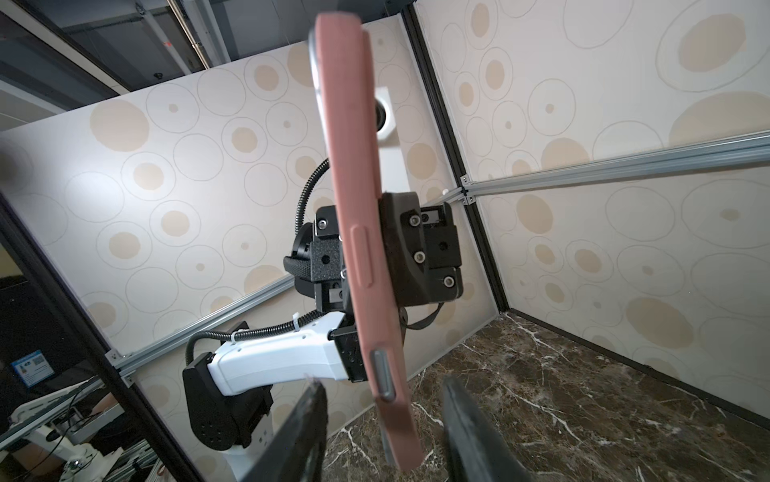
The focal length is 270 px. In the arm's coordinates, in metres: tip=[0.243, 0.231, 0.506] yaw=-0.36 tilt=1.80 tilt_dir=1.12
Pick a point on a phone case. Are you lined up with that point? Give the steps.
Phone case: pixel (358, 209)
Spot straight below the gripper: (385, 394)
Error right in the picture ≈ 0.016 m, after correcting for the viewing angle (in raw pixels, the point is left of the landing spot)
Error up in the picture ≈ -0.010 m, after correcting for the viewing angle (in raw pixels, the point is above the landing spot)
Picture right, in the arm's axes = (cos(yaw), sin(yaw)) = (cos(-0.36), sin(-0.36)) = (0.936, -0.352)
Picture up, in the arm's axes = (-sin(yaw), cos(yaw)) = (0.352, 0.936)
Move = error right × picture right + error up × picture up = 0.016 × (0.936, -0.352) + (-0.010) × (0.352, 0.936) = (0.011, -0.015) m
Goal = tip + move = (0.243, 0.231) + (0.011, -0.015) = (0.254, 0.216) m
Distance to move = √(0.011² + (-0.015)²) = 0.019 m
Lined up (within 0.02 m)? 0.019 < 0.02, so yes
